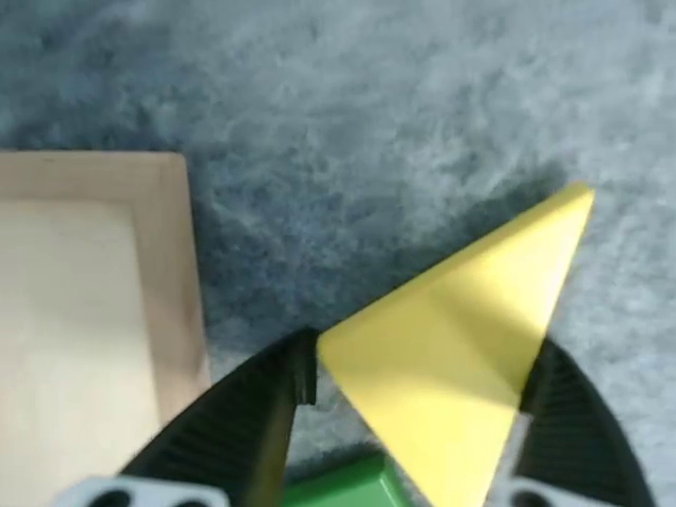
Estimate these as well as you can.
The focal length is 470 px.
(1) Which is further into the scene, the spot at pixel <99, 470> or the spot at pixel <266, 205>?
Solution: Looks like the spot at pixel <99, 470>.
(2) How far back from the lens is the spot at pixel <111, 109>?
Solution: About 4 inches.
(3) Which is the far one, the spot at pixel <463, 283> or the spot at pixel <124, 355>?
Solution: I think the spot at pixel <124, 355>.
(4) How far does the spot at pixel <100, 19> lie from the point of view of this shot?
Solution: It's 4 inches away.
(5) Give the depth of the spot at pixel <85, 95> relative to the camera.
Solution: The camera is 4 inches from the spot at pixel <85, 95>.
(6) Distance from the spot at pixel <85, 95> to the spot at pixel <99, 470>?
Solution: Looks like 4 inches.
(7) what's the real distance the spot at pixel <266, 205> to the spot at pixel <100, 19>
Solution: They're about 2 inches apart.
